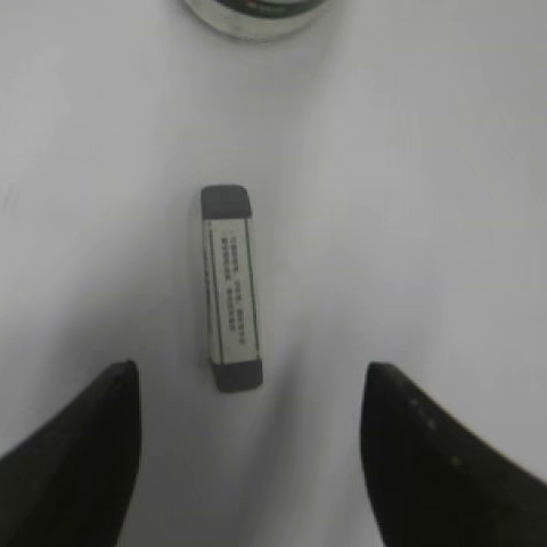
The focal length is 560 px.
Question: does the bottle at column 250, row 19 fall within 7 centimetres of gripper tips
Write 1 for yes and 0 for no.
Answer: 0

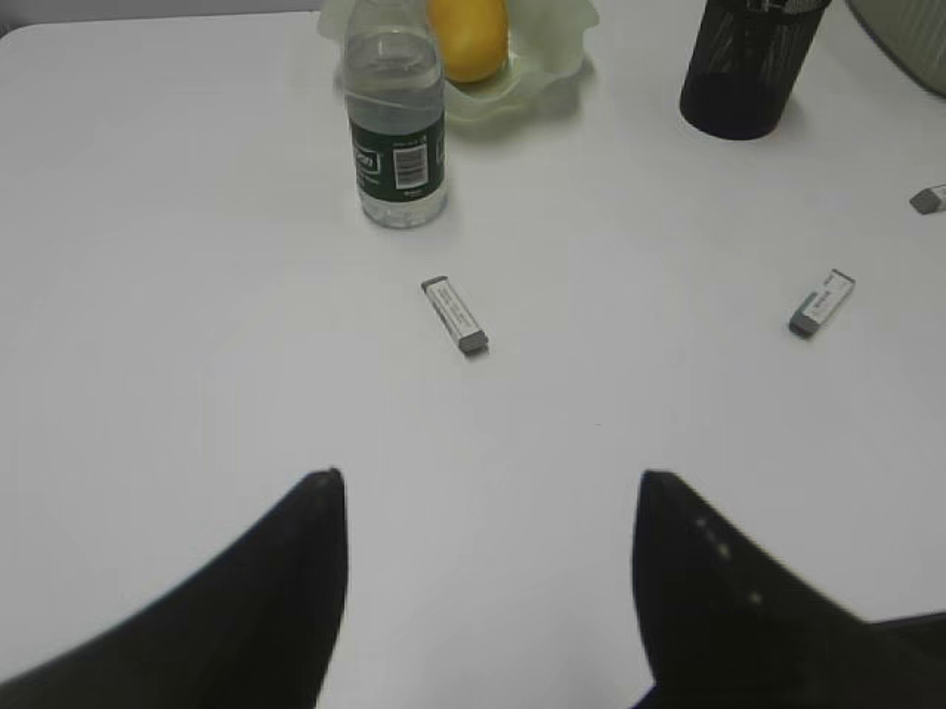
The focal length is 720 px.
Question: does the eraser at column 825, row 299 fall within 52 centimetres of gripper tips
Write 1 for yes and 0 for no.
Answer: 1

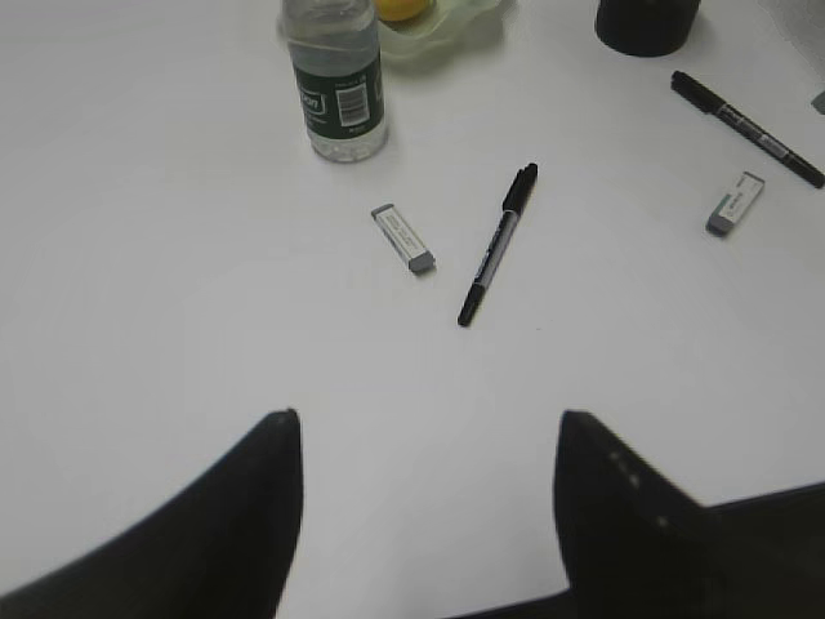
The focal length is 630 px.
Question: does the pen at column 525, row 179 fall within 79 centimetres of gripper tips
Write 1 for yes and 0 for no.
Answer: 1

